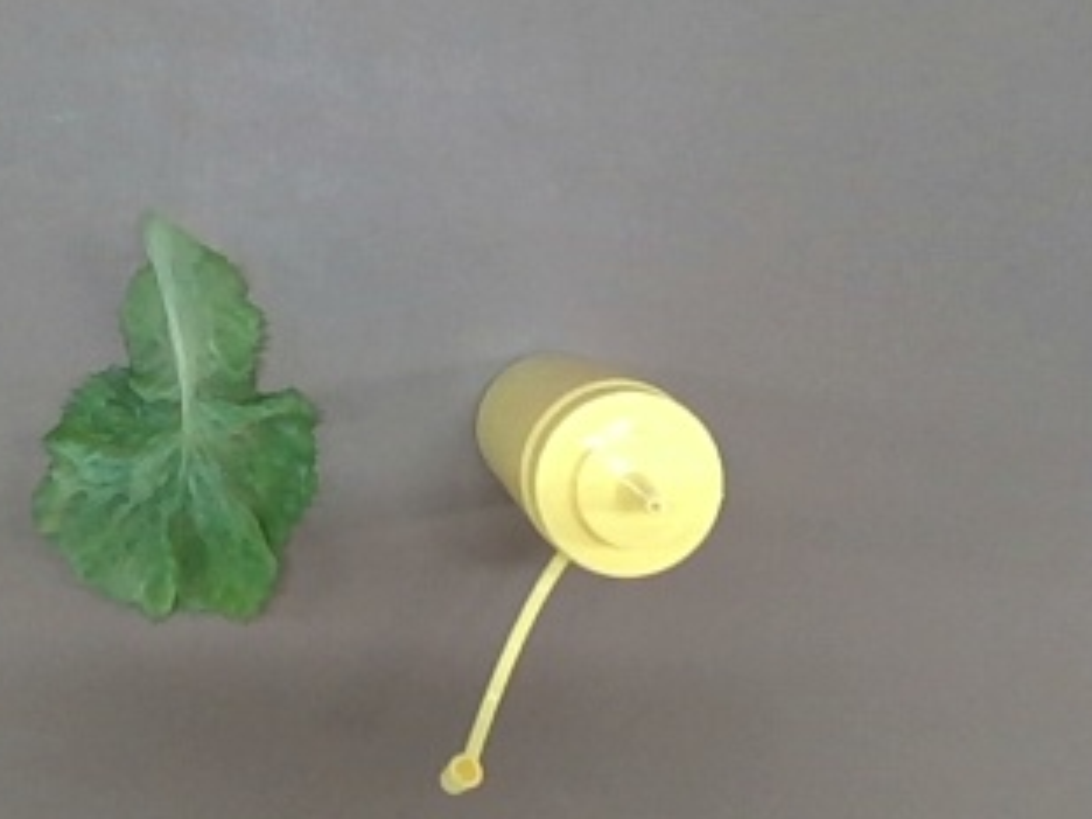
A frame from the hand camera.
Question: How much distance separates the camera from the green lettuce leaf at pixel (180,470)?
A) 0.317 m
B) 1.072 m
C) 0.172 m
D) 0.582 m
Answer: D)

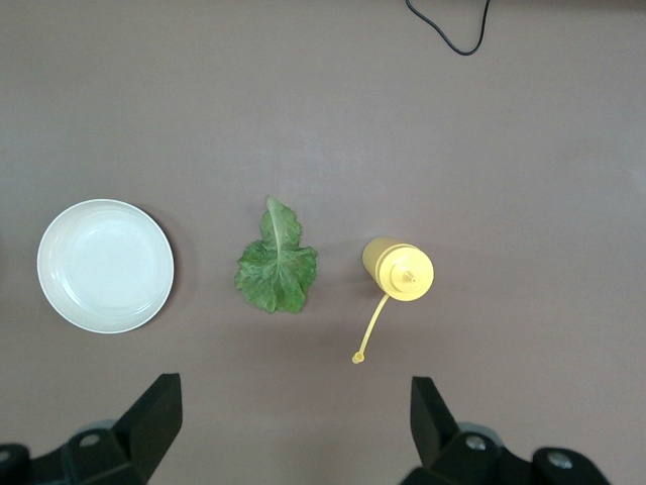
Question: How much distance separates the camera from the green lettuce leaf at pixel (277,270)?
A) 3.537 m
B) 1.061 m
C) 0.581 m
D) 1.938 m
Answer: C)

